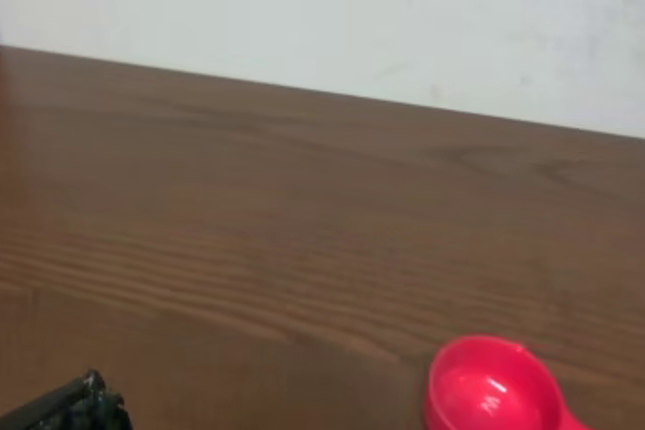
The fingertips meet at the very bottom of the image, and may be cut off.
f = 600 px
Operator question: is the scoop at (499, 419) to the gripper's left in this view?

No

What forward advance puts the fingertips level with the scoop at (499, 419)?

14.6cm in the pointing direction.

